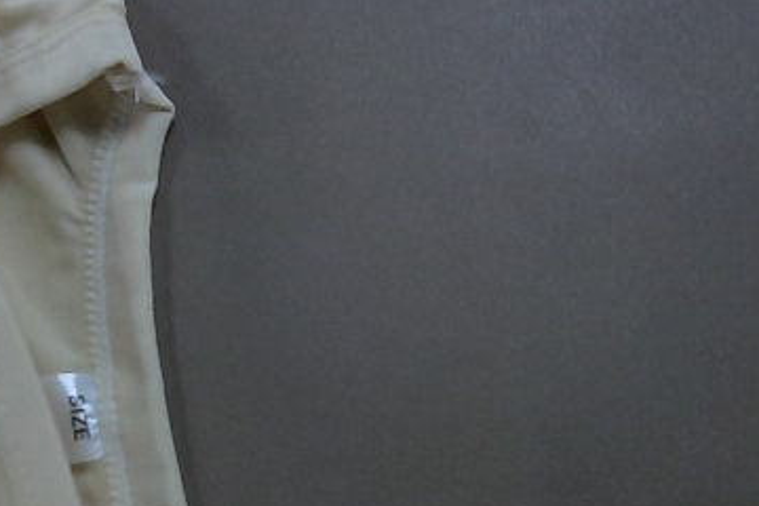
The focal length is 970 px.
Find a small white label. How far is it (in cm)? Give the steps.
Pixel: (70, 391)
Endpoints: (66, 374), (94, 458)
Span in pixels = sqrt((94 - 66)^2 + (458 - 374)^2) = 89 px
True span: about 2.0 cm
Distance = focal length * true span / span in pixels = 970 * 2.0 / 89 = 21.8 cm
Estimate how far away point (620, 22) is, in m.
0.23
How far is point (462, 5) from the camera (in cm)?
23.6
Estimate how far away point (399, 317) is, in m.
0.22
